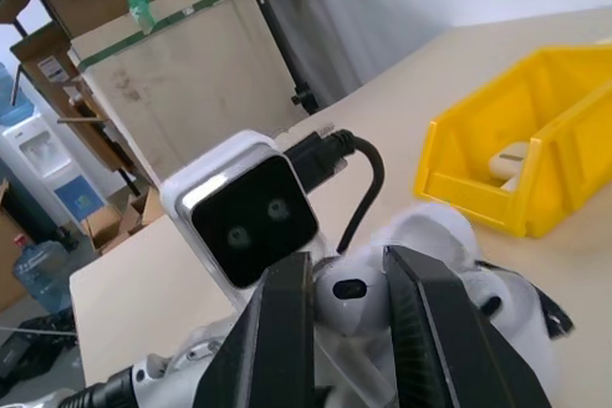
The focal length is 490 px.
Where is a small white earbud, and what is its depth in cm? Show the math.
Pixel: (343, 289)
Opposite edges: (352, 259), (352, 336)
Span in pixels = 336 - 259 = 77 px
True span ≈ 1.5 cm
Distance = focal length * true span / span in pixels = 490 * 1.5 / 77 = 9.5 cm
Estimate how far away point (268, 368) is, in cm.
6.4
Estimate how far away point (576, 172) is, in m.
0.345
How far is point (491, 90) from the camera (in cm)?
42.9
